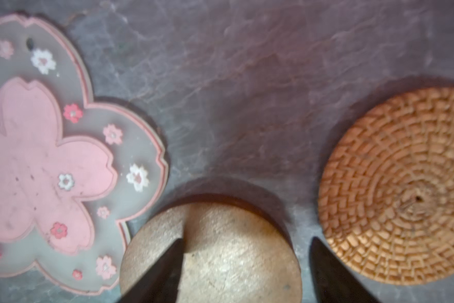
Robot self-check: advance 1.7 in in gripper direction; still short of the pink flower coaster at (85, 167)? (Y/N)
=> N
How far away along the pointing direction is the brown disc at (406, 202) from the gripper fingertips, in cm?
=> Roughly 1.3 cm
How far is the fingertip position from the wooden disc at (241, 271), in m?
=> Roughly 0.013 m
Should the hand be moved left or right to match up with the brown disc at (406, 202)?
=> Right
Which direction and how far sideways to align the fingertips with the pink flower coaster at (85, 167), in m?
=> Left 0.094 m
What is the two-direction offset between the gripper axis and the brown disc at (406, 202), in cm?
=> Right 9.1 cm, up 2.1 cm
